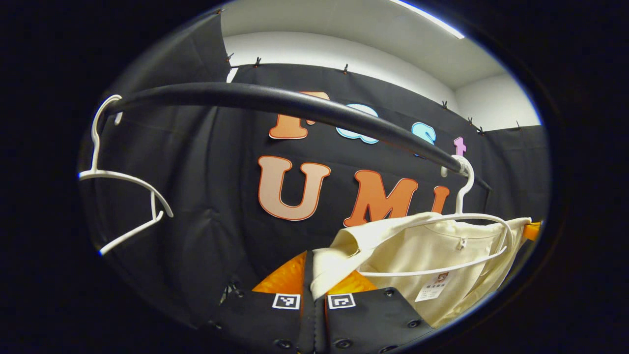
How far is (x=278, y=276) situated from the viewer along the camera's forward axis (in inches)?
3.76

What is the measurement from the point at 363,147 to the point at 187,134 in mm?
810

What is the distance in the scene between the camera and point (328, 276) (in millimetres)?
93

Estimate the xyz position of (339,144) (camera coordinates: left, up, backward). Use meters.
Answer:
(-0.119, 0.179, -0.695)

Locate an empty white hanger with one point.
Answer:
(123,177)

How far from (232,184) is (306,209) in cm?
39.1

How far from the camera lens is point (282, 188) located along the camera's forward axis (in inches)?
28.11

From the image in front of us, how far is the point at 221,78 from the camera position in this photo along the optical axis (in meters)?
0.677

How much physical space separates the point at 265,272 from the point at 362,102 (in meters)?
1.273

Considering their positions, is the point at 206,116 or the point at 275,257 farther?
the point at 275,257

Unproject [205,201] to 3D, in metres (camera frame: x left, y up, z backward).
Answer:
(0.511, -0.118, -0.610)

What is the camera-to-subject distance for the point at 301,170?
2.291 feet

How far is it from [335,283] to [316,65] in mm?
1255

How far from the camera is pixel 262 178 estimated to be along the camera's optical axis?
707 millimetres

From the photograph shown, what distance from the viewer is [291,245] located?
2.421 ft

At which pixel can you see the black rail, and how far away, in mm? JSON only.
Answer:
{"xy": [275, 101], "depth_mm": 75}

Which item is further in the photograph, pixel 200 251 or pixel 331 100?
pixel 331 100

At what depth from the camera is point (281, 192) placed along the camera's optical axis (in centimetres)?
71.6

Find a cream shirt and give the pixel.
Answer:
(432, 255)
